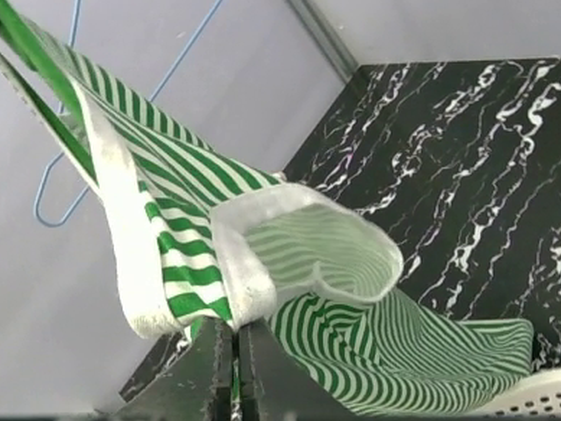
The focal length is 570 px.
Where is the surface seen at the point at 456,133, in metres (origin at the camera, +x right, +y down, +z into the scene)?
(0.237, -0.104, 0.789)

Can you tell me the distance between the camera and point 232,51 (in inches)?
35.81

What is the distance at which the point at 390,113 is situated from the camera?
90.6 cm

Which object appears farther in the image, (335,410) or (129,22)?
(129,22)

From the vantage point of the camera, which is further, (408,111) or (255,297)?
(408,111)

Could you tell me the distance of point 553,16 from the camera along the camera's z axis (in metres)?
0.727

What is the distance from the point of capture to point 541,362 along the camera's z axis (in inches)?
20.79

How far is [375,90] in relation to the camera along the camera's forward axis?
970mm

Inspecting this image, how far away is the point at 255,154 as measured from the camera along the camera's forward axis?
0.970 m

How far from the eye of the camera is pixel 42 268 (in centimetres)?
78.2

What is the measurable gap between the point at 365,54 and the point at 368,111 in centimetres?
13.4

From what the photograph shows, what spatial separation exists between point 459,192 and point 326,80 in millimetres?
406

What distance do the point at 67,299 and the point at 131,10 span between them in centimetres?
42.6

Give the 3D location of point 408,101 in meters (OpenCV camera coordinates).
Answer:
(0.196, -0.166, 0.895)

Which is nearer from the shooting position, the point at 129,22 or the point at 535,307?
the point at 535,307

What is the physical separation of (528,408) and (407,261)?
26.9 centimetres

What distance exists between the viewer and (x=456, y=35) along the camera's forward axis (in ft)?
2.788
